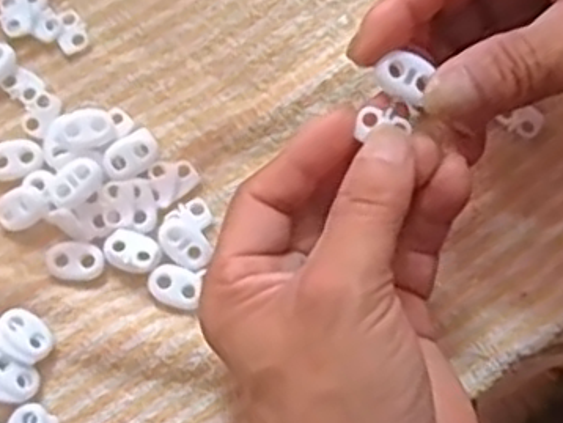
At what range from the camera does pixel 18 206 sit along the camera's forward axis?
344mm

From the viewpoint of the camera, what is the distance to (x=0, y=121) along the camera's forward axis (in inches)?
14.14

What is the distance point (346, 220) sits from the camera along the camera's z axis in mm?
277

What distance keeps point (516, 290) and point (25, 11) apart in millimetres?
224

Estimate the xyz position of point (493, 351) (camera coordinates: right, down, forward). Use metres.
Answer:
(0.080, 0.053, 0.350)

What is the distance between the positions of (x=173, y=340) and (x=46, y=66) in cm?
12.4

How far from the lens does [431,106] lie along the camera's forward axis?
0.983 ft

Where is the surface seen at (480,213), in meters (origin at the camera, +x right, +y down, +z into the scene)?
(0.077, 0.001, 0.362)

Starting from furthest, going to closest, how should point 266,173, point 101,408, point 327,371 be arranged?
1. point 101,408
2. point 266,173
3. point 327,371

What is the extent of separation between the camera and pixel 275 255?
0.304 meters

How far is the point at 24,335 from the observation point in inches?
13.13

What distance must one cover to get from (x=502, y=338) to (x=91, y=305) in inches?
6.19

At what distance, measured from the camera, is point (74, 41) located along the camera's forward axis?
0.369 metres

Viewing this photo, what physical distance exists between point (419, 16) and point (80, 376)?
0.178 meters

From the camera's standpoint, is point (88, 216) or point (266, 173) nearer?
point (266, 173)

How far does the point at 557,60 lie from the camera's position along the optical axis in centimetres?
29.1

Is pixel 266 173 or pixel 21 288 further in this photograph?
pixel 21 288

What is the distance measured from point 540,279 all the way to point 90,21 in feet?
0.678

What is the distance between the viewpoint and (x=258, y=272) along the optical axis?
296mm

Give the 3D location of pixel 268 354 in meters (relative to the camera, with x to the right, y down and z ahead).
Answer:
(-0.004, 0.043, 0.273)

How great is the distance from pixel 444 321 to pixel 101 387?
0.133m

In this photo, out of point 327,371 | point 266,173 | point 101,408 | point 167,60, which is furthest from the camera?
point 167,60

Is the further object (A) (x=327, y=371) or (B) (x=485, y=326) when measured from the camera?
(B) (x=485, y=326)
